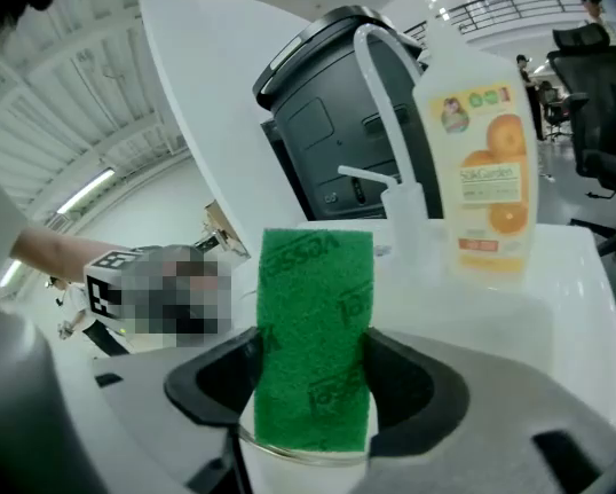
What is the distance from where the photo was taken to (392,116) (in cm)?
15.8

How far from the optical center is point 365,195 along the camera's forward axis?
50.9 cm

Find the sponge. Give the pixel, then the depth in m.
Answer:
(315, 335), 0.094 m

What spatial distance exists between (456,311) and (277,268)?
22.7 cm

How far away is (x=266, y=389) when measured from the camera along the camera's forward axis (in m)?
0.09

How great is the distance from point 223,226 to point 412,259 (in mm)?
1624

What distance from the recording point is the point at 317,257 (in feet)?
0.33

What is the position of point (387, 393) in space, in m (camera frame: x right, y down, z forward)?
(0.039, 0.073, 0.066)

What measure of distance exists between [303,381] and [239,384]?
0.128ft

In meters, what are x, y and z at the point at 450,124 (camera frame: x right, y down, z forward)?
(0.120, -0.104, 0.102)

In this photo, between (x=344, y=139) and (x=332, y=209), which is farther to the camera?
(x=332, y=209)

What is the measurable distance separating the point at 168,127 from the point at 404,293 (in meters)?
3.83

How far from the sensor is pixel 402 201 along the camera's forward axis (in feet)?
0.67

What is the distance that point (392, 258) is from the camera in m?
0.28

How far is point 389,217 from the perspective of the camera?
0.759 ft

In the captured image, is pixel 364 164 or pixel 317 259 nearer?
pixel 317 259

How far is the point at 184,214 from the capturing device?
328.2cm

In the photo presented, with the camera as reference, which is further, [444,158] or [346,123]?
[346,123]
